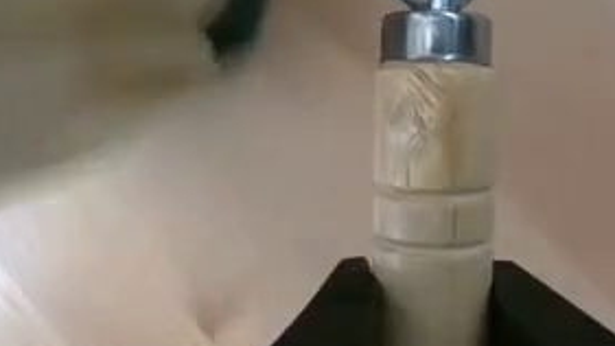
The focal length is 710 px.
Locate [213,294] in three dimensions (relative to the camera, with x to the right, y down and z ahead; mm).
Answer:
(-27, 35, 208)

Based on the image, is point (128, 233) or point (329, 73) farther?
point (128, 233)

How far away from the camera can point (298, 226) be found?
0.189 m

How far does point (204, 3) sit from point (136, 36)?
23 mm

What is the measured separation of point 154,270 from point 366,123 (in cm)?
8.4

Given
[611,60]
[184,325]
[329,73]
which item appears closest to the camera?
[611,60]

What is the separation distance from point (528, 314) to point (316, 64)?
0.106 meters

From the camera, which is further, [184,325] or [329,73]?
[184,325]

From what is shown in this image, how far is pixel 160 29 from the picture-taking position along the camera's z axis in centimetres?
19.6

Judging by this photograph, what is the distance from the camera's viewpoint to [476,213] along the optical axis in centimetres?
8.9

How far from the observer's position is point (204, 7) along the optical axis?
0.619ft

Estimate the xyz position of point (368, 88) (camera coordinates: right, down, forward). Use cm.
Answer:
(1.5, -2.0, 17.1)

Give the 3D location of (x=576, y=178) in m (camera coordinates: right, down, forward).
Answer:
(0.060, 0.001, 0.152)

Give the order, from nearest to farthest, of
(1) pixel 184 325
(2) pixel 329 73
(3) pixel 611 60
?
(3) pixel 611 60 → (2) pixel 329 73 → (1) pixel 184 325

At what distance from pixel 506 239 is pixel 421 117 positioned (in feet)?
0.274

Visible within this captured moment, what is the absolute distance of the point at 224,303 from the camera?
20.6 cm

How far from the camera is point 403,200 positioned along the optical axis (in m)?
0.091

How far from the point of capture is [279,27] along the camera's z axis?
180 millimetres

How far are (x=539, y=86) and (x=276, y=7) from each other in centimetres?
6.8

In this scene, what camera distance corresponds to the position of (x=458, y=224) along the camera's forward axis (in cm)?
8.9

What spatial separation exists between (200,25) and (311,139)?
4.3 centimetres

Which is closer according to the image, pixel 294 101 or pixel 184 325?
pixel 294 101

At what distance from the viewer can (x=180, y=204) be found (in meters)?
0.206
